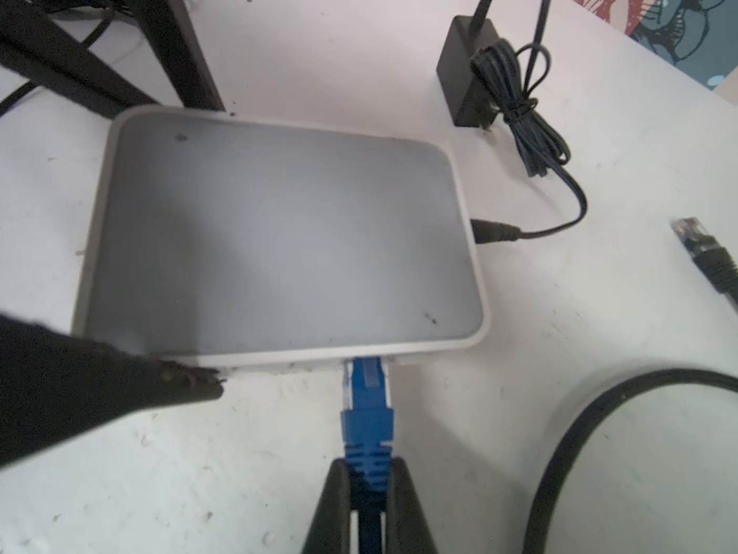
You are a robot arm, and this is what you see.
1. 4.4 centimeters — is the switch near (282, 237) closer than that to the camera? Write 1 for yes and 0 for no.
0
2. Say which is more distant from the camera: the spot at pixel (403, 124) or the blue plug near (365, 400).
The spot at pixel (403, 124)
3. How much farther off is the spot at pixel (485, 473) than the spot at pixel (250, 195)? Answer in centimetres.
About 3.4 centimeters
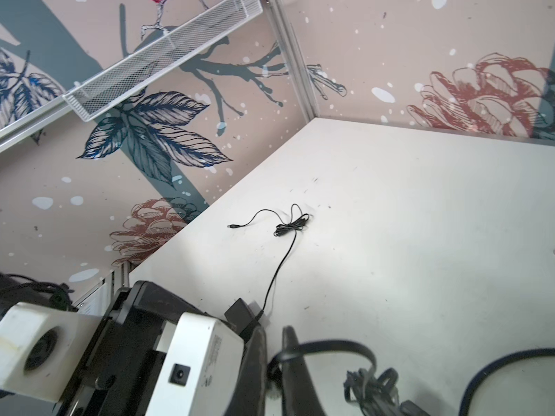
4. 100 centimeters — is the spot at pixel (169, 153) closer than that to the camera? Write 1 for yes and 0 for no.
1
5. Say which is more distant from the camera: the round port near (178, 373) or the spot at pixel (139, 367).
The spot at pixel (139, 367)
